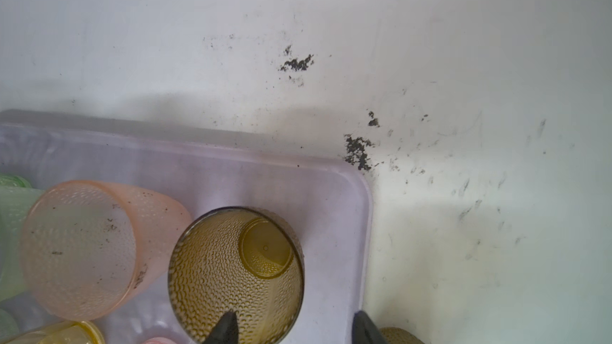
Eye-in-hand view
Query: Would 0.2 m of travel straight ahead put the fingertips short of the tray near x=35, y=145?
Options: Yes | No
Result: No
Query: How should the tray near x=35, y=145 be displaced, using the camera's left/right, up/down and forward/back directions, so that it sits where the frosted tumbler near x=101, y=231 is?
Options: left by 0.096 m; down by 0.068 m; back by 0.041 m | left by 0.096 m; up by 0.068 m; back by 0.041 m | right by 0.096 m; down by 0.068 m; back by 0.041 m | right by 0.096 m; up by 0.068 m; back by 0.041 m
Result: right by 0.096 m; down by 0.068 m; back by 0.041 m
